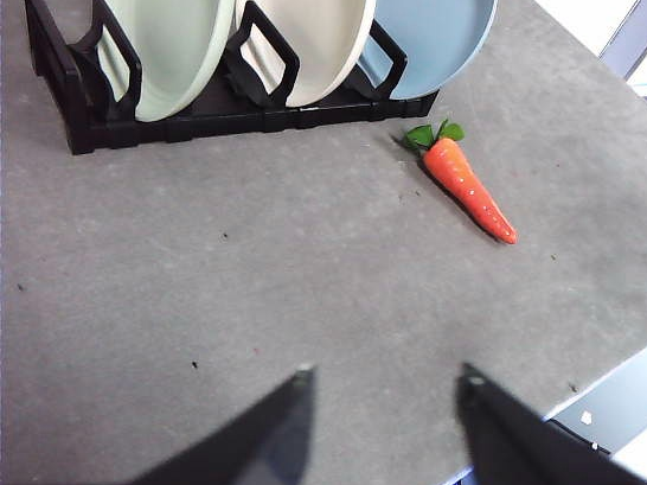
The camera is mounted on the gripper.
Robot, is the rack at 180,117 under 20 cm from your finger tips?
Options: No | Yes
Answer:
No
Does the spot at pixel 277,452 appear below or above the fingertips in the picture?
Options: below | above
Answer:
below
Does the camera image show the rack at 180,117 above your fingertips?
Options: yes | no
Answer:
yes
